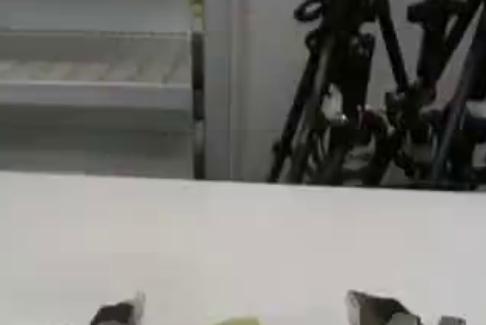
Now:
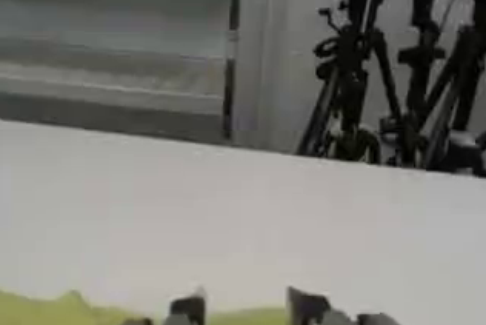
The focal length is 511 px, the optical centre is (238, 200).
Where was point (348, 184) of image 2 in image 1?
[427, 235]
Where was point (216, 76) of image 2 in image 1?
[179, 57]
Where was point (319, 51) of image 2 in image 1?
[301, 14]
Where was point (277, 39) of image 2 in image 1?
[247, 2]
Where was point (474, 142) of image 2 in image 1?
out of view
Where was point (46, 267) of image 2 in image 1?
out of view
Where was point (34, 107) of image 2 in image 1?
out of view
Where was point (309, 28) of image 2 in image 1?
out of view
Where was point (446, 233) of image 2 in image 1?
out of view
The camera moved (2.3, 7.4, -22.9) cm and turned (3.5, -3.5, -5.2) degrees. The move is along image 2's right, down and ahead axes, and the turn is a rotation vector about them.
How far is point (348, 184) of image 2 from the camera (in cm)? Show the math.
Same point in image 1: (427, 235)
Lens distortion: small
Corrected for the turn = (427, 235) rotated by (-3.5, 3.5, 5.2) degrees = (459, 287)
Shift in x = 459 − 348 = 111 px
Pixels from centre = 459 − 238 = 221 px
Depth = (focal length × move right − pixels from centre × move ahead) ÷ shift = (511 × 2.3 − 221 × (-22.9)) ÷ 111 = (1175.3 − (-5060.9)) ÷ 111 = 6236.2 ÷ 111 = 56.2 cm
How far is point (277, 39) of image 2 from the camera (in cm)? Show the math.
Same point in image 1: (247, 2)
Lens distortion: small
Corrected for the turn = (247, 2) rotated by (-3.5, 3.5, 5.2) degrees = (294, 39)
Shift in x = 294 − 277 = 17 px
Pixels from centre = 294 − 238 = 56 px
Depth = (focal length × move right − pixels from centre × move ahead) ÷ shift = (511 × 2.3 − 56 × (-22.9)) ÷ 17 = (1175.3 − (-1282.4)) ÷ 17 = 2457.7 ÷ 17 = 144.6 cm
